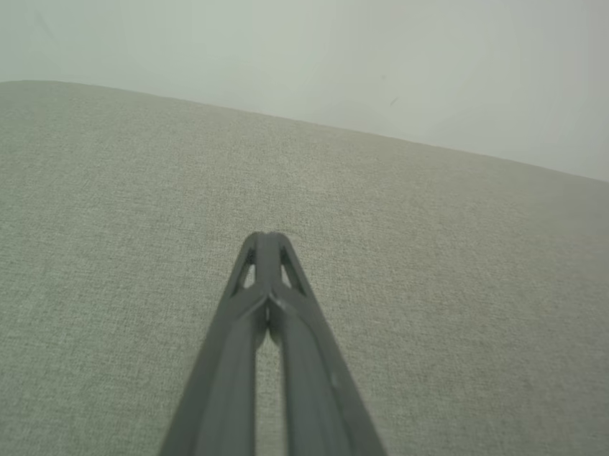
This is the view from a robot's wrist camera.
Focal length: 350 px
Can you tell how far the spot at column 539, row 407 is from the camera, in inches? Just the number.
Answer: 8
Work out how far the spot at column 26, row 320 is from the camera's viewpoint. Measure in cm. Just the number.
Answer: 15
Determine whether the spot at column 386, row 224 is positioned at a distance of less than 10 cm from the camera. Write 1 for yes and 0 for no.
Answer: 0
